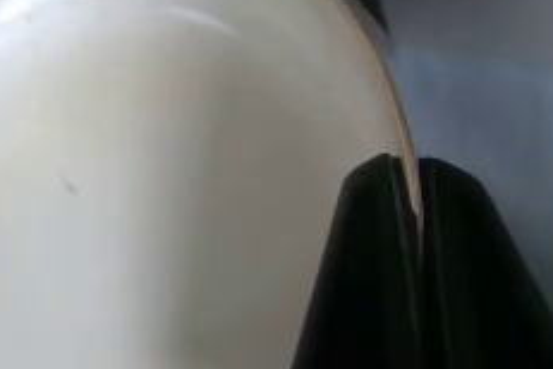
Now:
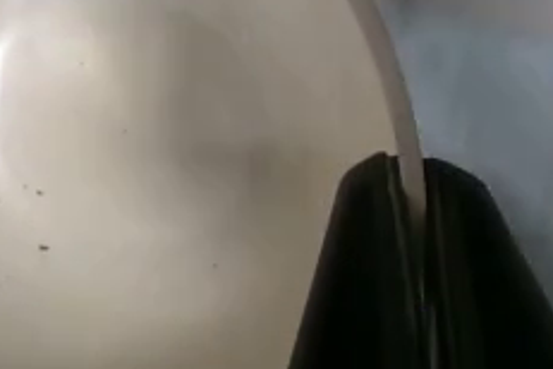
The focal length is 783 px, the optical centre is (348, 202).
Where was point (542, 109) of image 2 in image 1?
[511, 114]
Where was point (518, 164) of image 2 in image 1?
[494, 161]
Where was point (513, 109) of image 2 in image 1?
[488, 116]
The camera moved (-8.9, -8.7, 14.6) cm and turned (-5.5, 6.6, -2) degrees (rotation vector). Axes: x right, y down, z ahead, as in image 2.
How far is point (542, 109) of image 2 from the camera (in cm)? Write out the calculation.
Same point in image 1: (511, 114)
Lens distortion: small
With the camera's turn undone = (511, 114) rotated by (5.5, -6.6, 2) degrees = (425, 43)
Disparity in x = 425 - 542 = -117 px
Pixels from centre = 425 - 348 = 77 px
Depth = (focal length * move right - pixels from centre * move ahead) / disparity = (783 * (-8.9) - 77 * 14.6) / (-117) = (-6968.7 - 1124.2) / (-117) = -8092.9 / (-117) = 69.2 cm
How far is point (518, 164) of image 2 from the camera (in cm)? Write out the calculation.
Same point in image 1: (494, 161)
Lens distortion: small
With the camera's turn undone = (494, 161) rotated by (5.5, -6.6, 2) degrees = (406, 90)
Disparity in x = 406 - 518 = -112 px
Pixels from centre = 406 - 348 = 58 px
Depth = (focal length * move right - pixels from centre * move ahead) / disparity = (783 * (-8.9) - 58 * 14.6) / (-112) = (-6968.7 - 846.8) / (-112) = -7815.5 / (-112) = 69.8 cm
